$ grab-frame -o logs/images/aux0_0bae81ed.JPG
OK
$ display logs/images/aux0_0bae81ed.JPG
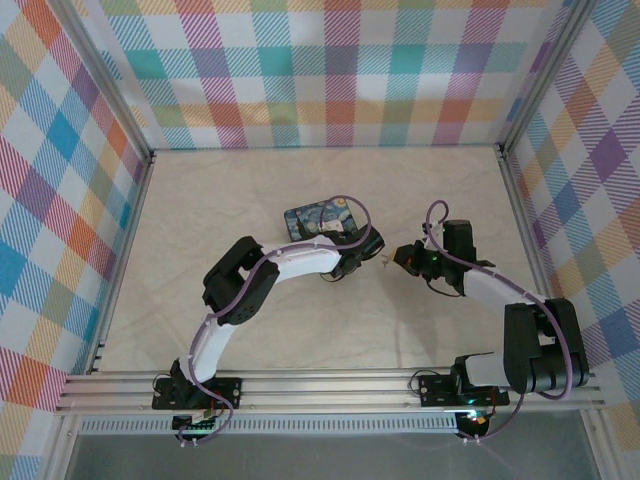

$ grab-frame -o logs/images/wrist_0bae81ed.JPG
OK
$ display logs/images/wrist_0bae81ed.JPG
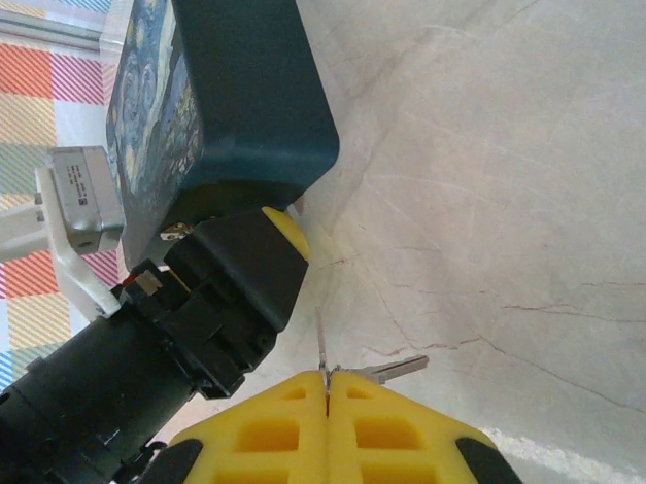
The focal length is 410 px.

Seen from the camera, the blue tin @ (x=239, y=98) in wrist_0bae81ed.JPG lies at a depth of 18 cm.
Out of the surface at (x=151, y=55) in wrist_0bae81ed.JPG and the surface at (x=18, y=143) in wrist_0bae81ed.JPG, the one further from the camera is the surface at (x=18, y=143) in wrist_0bae81ed.JPG.
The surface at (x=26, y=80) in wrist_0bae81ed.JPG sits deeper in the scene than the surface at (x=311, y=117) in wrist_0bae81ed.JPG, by 49 cm.
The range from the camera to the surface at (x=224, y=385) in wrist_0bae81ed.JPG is 16 cm.
